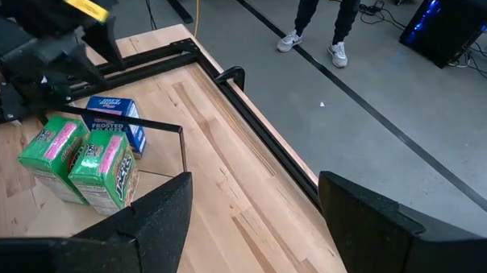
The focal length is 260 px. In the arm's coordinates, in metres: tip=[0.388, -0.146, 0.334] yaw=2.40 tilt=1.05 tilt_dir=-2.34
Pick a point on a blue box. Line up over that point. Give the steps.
Blue box: pixel (117, 105)
Going straight down, the gripper lands: below the picture
Error right in the picture ≈ -0.187 m
Error up in the picture ≈ 0.249 m
Picture right, in the arm's axes = (cos(yaw), sin(yaw)) = (cos(2.40), sin(2.40)) = (-0.737, 0.675)
Picture up, in the arm's axes = (-sin(yaw), cos(yaw)) = (-0.675, -0.737)
Move = error right · picture right + error up · picture up = -0.187 · (-0.737, 0.675) + 0.249 · (-0.675, -0.737) = (-0.030, -0.310) m
Goal = tip + move = (0.388, -0.146) + (-0.030, -0.310) = (0.358, -0.456) m
Length of the move = √((-0.030)² + (-0.310)²) = 0.311 m
Already lined up (within 0.02 m)? 0.311 ≥ 0.02, so no
